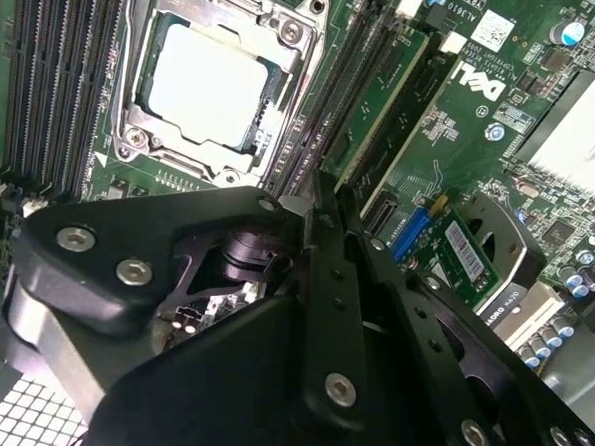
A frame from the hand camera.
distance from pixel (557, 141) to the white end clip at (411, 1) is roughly 3.5 in
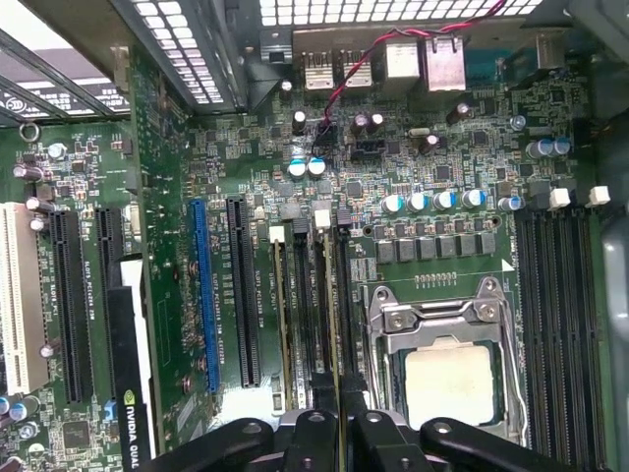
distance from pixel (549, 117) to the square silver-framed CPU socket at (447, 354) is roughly 5.3 in
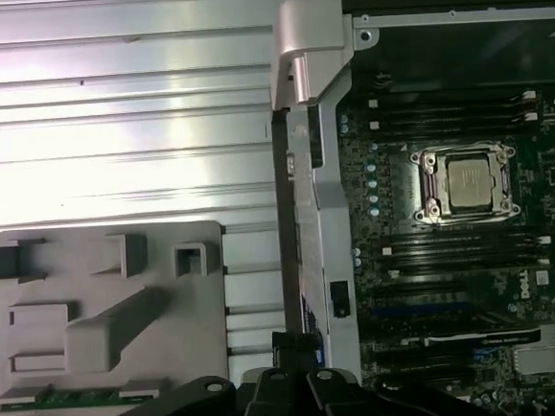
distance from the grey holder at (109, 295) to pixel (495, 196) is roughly 14.9 in
